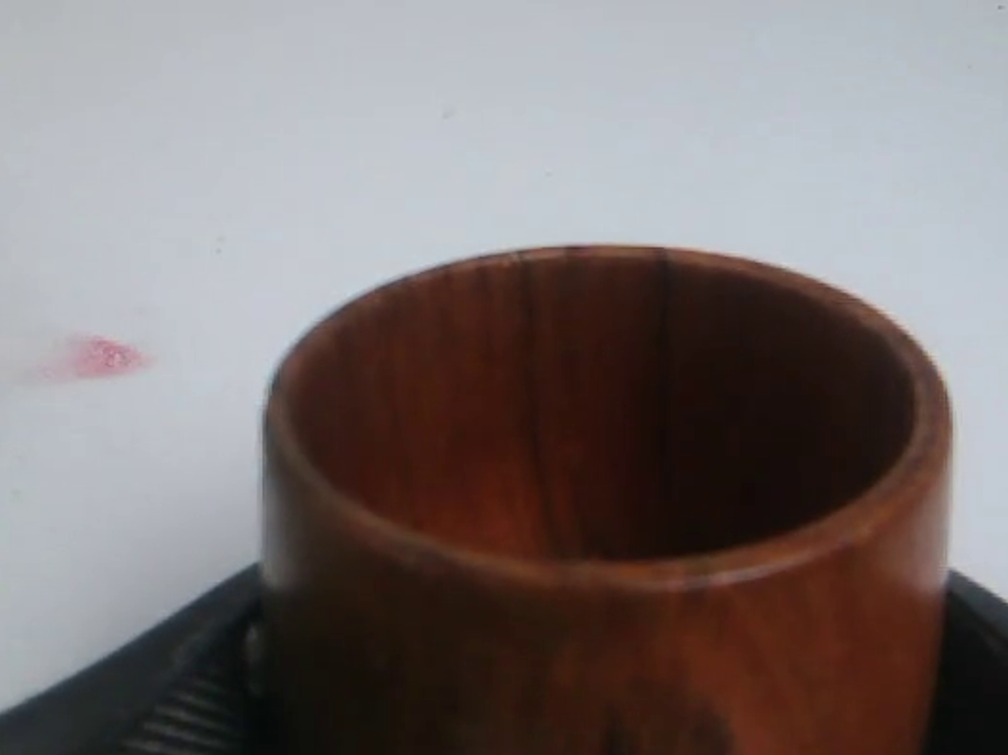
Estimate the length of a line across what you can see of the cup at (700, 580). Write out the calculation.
Real size ≈ 6.4 cm
Edges: (265, 580), (944, 580)
Apparent size = 944 - 265 = 679 px
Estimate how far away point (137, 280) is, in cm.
22.3
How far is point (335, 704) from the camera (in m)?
0.082
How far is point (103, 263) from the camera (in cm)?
22.6
